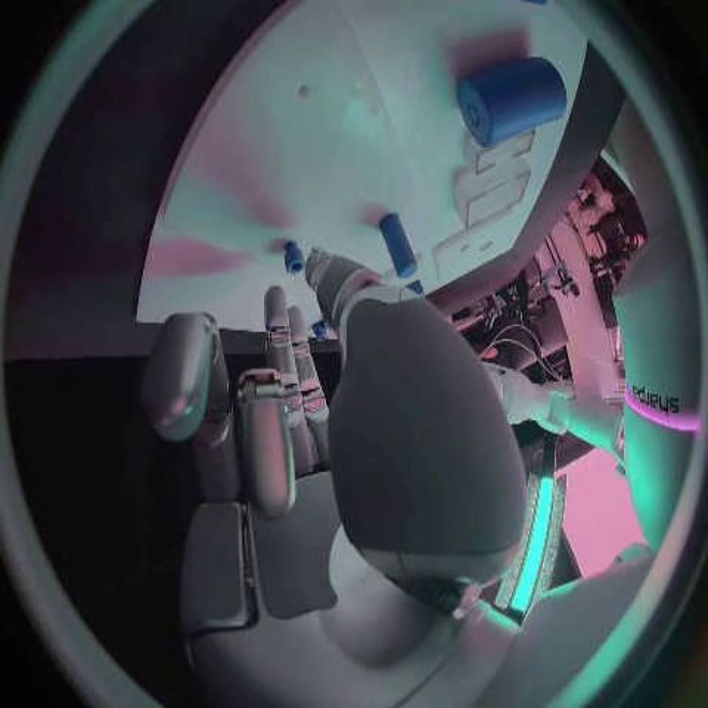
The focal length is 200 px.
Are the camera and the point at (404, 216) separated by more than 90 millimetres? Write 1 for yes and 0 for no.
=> 1
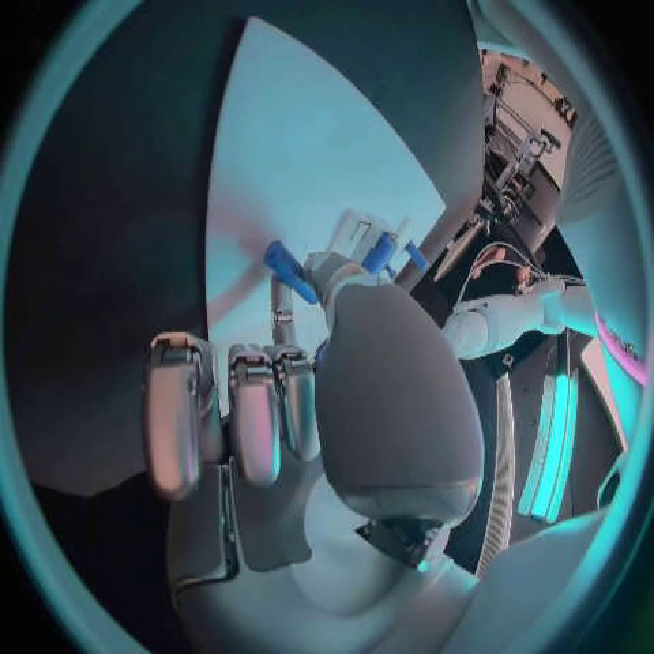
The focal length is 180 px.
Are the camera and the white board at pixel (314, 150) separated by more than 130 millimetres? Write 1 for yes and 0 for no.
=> 0
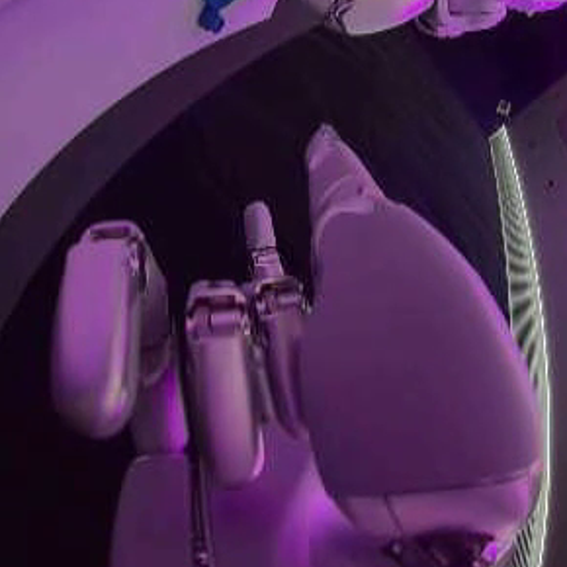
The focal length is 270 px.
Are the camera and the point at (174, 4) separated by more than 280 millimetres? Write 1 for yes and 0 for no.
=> 0
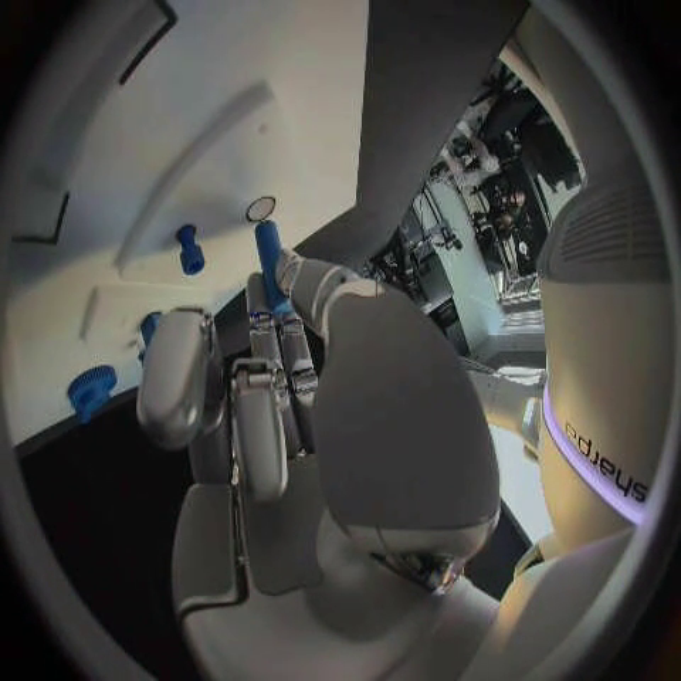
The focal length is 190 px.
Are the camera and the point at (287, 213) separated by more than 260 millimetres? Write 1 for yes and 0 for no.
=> 0
